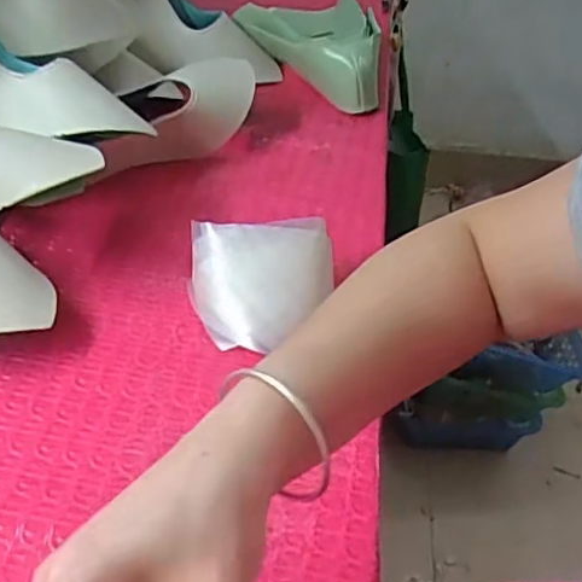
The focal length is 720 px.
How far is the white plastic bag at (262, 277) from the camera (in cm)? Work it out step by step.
Endpoints: (190, 285), (334, 285)
Physical span ≈ 9.9 cm
Span in pixels = 334 - 190 = 144 px
Depth = focal length × physical span / span in pixels = 720 × 9.9 / 144 = 49.5 cm
